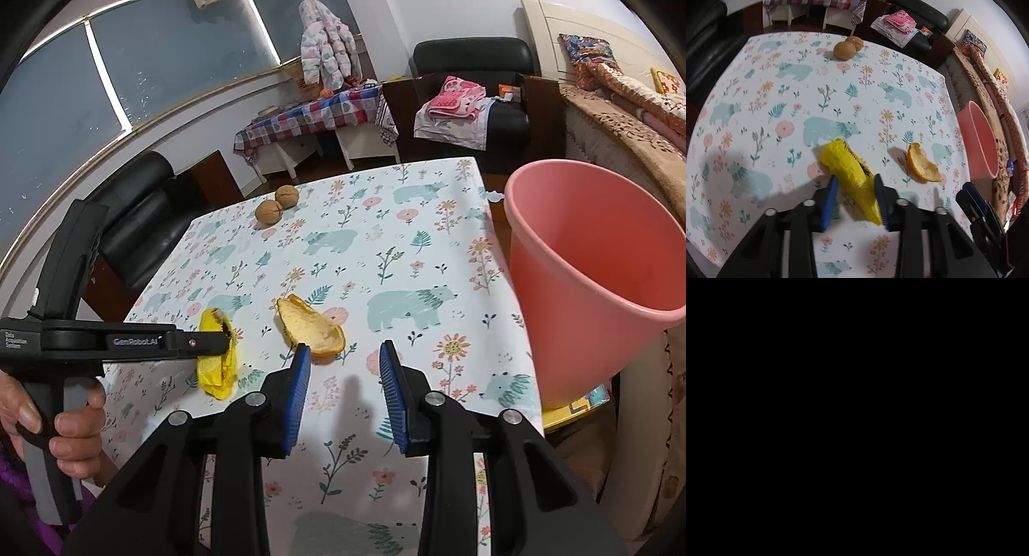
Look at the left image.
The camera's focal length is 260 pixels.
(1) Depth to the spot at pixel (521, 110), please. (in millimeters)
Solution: It's roughly 842 mm from the lens.
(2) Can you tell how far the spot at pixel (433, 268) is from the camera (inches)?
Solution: I'd estimate 8.1 in.
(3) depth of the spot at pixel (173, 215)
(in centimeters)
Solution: The camera is 118.4 cm from the spot at pixel (173, 215).
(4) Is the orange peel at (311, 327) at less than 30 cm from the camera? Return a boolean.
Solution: True
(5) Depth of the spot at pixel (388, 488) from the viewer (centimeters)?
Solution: It's 10.5 cm away.
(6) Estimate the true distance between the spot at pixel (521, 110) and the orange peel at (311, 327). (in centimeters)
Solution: 137.8 cm
